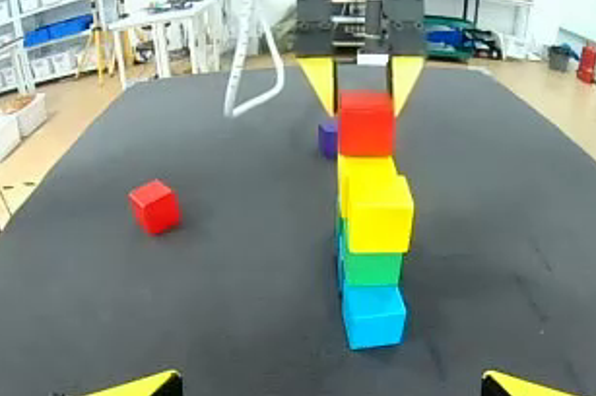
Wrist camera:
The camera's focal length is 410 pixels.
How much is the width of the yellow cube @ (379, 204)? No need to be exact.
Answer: 3 centimeters.
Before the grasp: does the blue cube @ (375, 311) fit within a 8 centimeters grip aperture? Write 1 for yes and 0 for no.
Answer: 1
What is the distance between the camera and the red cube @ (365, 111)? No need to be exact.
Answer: 21 centimeters.
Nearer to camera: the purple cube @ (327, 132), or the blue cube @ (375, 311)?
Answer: The blue cube.
